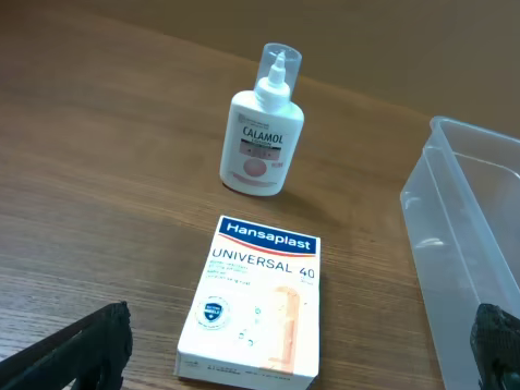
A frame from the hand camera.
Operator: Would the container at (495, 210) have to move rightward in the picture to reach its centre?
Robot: No
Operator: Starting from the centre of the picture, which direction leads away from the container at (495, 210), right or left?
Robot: Left
